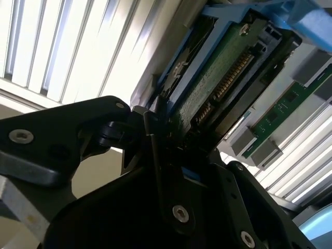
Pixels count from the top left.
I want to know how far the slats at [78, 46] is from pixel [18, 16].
It comes to 6 cm.

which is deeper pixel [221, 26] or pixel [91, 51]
Pixel [91, 51], I'd say.

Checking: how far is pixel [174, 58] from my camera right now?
Looks like 19 cm.

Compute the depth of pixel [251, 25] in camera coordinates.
Somewhere near 9 cm.

